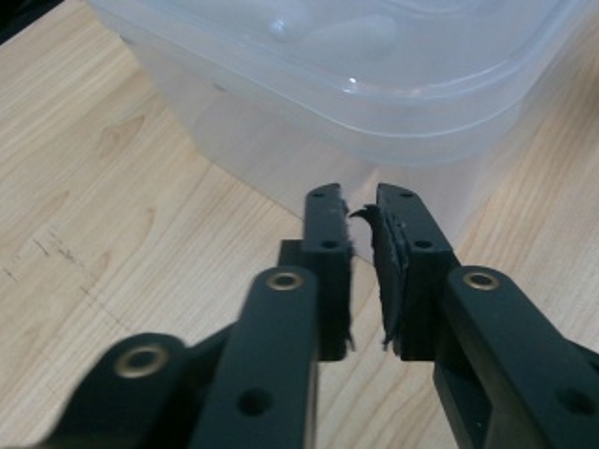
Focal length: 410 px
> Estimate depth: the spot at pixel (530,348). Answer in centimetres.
5.6 centimetres
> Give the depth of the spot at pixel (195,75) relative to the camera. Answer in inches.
6.8 inches
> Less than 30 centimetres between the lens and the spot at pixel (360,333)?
Yes
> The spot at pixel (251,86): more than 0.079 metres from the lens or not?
Yes
